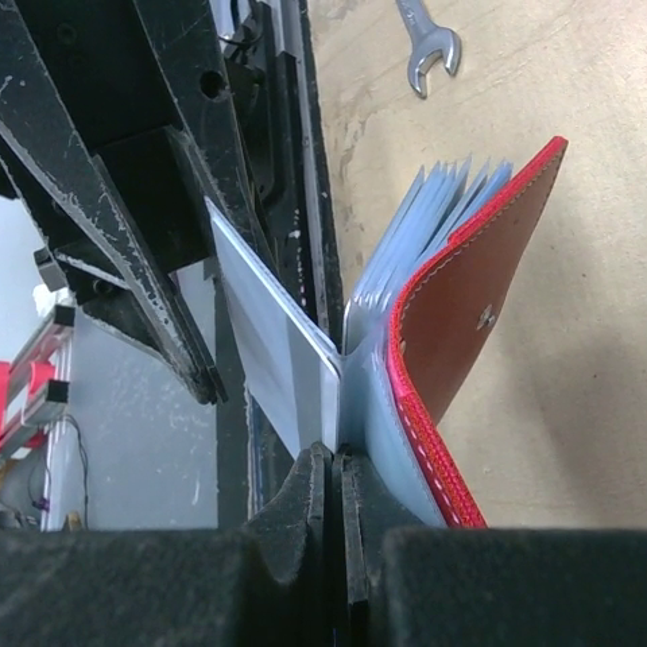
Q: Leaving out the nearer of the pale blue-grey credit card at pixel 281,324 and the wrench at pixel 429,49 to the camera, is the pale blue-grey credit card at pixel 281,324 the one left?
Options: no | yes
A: no
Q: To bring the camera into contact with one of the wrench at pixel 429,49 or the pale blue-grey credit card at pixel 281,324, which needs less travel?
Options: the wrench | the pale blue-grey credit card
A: the pale blue-grey credit card
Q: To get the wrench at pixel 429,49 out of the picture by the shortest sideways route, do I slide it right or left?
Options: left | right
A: right
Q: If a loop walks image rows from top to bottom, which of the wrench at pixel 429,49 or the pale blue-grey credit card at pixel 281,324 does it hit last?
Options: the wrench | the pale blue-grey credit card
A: the pale blue-grey credit card
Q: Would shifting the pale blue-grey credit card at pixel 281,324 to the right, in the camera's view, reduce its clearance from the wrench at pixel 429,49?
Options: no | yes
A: yes
